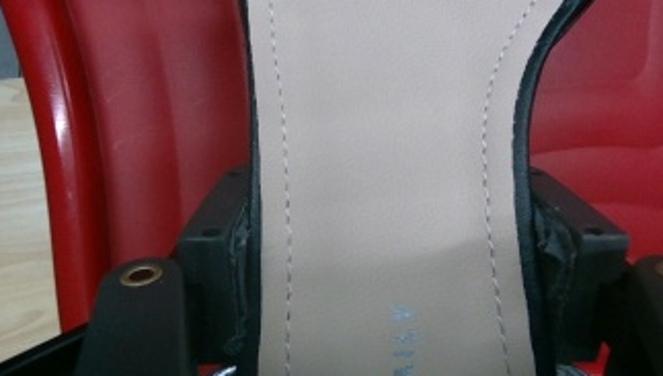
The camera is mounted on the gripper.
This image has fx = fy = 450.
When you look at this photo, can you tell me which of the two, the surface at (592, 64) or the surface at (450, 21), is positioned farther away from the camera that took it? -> That would be the surface at (592, 64).
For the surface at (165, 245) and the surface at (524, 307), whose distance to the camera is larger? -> The surface at (165, 245).
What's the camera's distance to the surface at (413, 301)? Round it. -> Estimated at 3 in.
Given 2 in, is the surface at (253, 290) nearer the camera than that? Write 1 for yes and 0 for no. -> 0
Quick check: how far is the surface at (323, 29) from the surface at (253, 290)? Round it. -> About 2 in, straight-line.
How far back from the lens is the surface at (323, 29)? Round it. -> That's 3 in.
